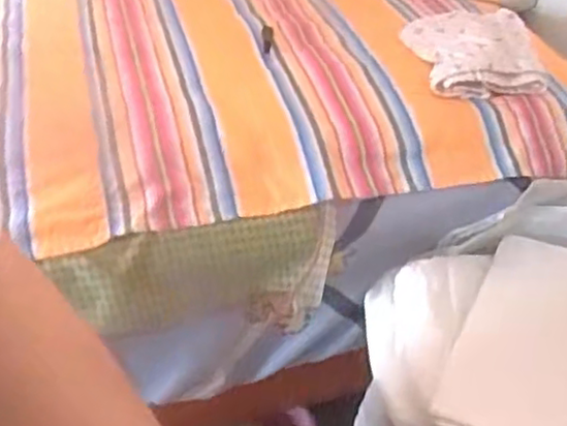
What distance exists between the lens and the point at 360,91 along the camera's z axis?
70.4cm

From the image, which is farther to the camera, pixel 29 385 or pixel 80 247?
pixel 80 247

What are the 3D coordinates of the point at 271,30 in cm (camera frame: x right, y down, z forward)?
(-1.3, -20.2, 79.1)

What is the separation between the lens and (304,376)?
0.835m

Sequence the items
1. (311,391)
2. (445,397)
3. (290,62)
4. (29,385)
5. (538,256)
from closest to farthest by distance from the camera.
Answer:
(29,385)
(445,397)
(538,256)
(290,62)
(311,391)

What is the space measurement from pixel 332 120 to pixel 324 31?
5.99 inches

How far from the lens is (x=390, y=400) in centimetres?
58.4

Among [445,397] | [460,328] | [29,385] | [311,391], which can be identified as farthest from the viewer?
[311,391]

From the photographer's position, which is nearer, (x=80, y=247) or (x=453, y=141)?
(x=80, y=247)

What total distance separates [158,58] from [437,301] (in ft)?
1.258

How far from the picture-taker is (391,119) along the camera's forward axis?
0.677 meters

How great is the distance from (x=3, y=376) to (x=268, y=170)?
1.252ft

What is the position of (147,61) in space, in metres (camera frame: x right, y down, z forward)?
(-0.141, -0.158, 0.757)

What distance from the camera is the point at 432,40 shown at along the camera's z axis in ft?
2.438

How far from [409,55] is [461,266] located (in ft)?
0.797

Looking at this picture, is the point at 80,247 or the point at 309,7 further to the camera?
the point at 309,7

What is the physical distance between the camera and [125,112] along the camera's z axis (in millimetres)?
689

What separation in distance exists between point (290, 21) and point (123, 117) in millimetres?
243

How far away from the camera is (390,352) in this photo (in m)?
0.600

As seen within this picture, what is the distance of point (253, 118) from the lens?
71.7 centimetres

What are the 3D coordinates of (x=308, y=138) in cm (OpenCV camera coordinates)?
(2.4, -7.2, 68.2)

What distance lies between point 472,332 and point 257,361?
8.88 inches

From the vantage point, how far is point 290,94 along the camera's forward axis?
2.323 ft
